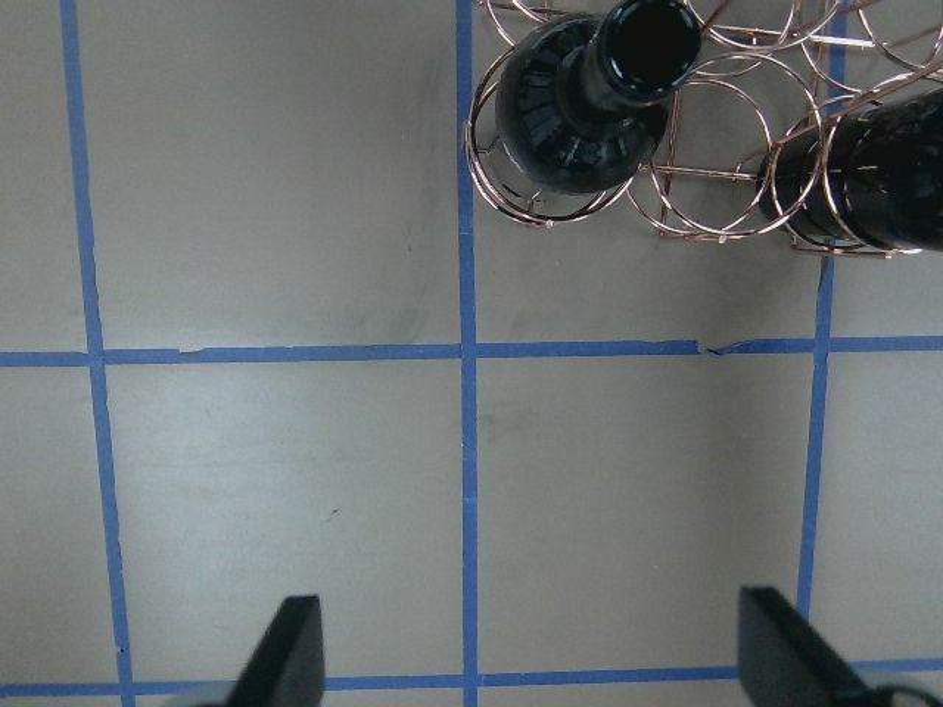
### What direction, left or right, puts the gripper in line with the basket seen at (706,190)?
right

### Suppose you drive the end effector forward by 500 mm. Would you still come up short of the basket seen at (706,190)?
no

